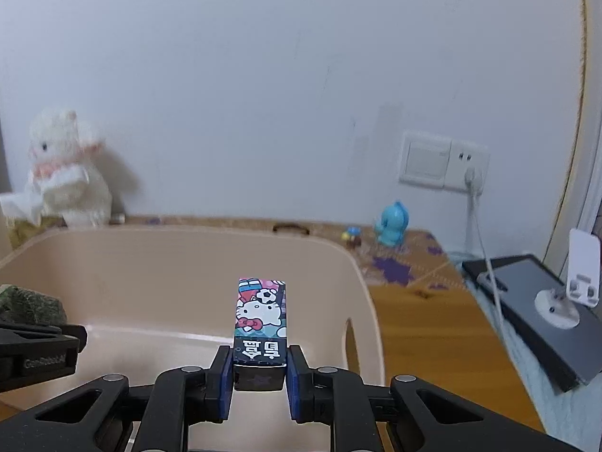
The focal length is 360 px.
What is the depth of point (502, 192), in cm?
55.1
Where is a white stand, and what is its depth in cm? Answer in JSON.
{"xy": [548, 310], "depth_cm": 43.8}
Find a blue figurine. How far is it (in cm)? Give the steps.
Position in the image: (393, 224)
Edges: (385, 246), (399, 201)
Size in the image = √((399 - 385)² + (246 - 201)²) = 47 px
Real size ≈ 7.4 cm
Depth = focal length · real size / size in the image = 360 · 7.4 / 47 = 56.7 cm
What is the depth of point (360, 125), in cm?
52.6
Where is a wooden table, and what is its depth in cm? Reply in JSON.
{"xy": [429, 329], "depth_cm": 37.2}
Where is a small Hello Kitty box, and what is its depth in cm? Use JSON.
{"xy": [261, 329], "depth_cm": 13.5}
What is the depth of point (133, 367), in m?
0.316
